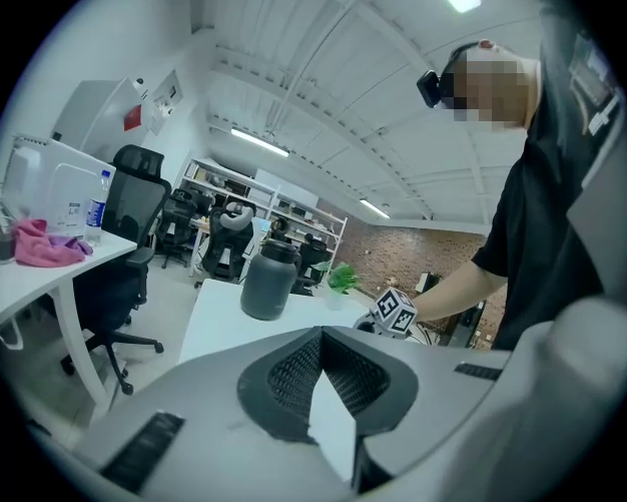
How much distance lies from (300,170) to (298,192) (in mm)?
1437

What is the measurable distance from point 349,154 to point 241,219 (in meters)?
2.487

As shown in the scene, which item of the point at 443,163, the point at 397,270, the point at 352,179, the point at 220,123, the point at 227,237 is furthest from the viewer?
the point at 397,270

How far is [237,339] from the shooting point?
27.9 cm

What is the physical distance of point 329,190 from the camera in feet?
13.203

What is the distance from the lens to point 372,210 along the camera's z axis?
189.86 inches

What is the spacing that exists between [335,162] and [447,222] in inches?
130.10

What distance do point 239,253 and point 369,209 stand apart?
439.9 centimetres

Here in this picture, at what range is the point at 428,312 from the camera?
311mm

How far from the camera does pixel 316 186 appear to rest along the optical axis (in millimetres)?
3865

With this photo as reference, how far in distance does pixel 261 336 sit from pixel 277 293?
116mm

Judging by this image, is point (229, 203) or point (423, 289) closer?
point (229, 203)

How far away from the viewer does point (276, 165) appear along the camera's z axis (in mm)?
3337

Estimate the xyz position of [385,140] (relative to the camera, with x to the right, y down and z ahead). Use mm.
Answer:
(1121, -1736, 1923)

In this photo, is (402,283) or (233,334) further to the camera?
(402,283)

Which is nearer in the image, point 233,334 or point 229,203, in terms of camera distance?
point 233,334

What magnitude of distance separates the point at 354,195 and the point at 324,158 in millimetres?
1401

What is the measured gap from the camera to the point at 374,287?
445.0 centimetres

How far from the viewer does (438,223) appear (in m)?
3.377

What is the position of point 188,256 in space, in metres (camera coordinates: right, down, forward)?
(-2.334, 0.100, 2.373)

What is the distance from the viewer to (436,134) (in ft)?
4.469

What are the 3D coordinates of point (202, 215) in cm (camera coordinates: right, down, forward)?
(-201.1, -63.2, 235.9)

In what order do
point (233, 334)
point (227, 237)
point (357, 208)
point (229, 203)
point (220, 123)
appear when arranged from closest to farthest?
point (233, 334) < point (229, 203) < point (227, 237) < point (220, 123) < point (357, 208)
